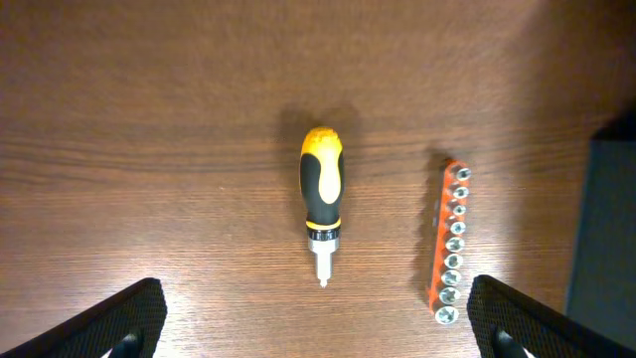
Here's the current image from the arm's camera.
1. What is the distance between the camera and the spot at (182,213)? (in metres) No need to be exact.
Depth: 0.24 metres.
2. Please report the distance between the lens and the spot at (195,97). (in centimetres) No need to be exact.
It's about 22 centimetres away.
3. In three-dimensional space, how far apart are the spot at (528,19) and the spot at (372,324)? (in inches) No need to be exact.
~10 inches
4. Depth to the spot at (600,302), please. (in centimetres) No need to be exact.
Estimated at 23 centimetres.
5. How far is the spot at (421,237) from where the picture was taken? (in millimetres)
Maybe 247 millimetres.
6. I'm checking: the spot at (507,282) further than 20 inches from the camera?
No
